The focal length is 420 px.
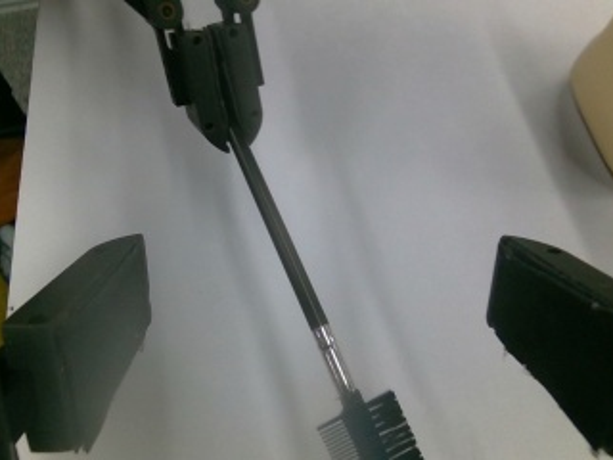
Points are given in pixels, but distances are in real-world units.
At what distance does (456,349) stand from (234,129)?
0.13 m

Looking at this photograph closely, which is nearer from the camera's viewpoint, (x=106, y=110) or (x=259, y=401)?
(x=259, y=401)

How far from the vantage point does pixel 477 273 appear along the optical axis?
0.653 feet

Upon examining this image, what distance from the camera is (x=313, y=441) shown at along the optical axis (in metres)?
0.17

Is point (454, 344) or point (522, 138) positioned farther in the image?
point (522, 138)

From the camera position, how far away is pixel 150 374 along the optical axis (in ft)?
0.59

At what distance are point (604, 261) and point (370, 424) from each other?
0.500 feet

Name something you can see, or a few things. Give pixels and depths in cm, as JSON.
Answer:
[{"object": "brush handle", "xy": [278, 230], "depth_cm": 13.7}]

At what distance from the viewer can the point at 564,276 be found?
0.08 metres

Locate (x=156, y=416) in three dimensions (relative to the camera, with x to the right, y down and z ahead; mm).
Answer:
(-65, 81, 175)

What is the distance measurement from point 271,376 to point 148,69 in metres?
0.18

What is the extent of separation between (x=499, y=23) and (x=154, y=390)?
0.890 ft

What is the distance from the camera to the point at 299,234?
8.03 inches

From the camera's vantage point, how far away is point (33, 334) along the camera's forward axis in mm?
58

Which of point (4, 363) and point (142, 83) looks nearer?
point (4, 363)

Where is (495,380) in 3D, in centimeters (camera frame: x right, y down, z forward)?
(8.1, 6.5, 18.3)

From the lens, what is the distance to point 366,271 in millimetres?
199

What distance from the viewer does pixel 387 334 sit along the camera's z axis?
0.19 metres
